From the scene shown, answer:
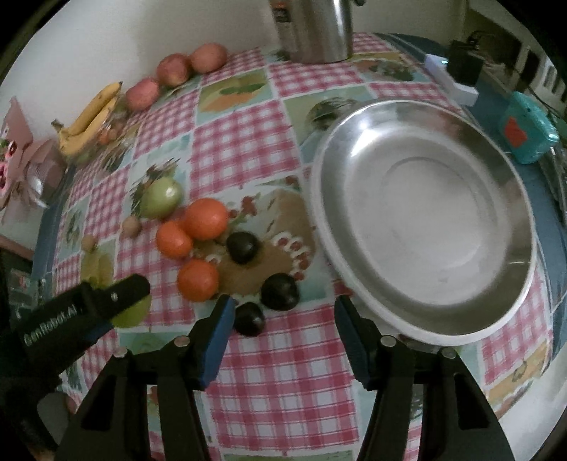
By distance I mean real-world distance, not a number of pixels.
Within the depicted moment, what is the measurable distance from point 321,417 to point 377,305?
99 millimetres

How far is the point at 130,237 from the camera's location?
20.7cm

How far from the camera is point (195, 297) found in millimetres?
157

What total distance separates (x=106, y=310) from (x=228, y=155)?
19.0 cm

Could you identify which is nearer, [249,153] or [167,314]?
[167,314]

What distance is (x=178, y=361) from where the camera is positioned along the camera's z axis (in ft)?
0.201

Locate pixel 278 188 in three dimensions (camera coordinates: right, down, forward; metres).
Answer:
(-0.004, -0.050, 0.193)

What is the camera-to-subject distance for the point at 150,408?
147mm

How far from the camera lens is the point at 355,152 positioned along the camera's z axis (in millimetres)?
180

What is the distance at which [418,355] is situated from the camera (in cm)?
6.1

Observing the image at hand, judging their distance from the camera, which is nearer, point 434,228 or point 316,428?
point 316,428

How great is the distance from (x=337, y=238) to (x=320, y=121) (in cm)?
14.6

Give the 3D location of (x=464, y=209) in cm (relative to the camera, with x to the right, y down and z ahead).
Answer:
(17.1, -3.2, 15.0)

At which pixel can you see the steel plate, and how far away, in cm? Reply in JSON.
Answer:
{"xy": [425, 319], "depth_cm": 12.1}

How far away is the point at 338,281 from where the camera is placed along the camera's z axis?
159 mm

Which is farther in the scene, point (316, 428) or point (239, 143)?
point (239, 143)

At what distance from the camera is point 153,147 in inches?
10.17

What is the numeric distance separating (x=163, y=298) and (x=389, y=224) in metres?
0.216
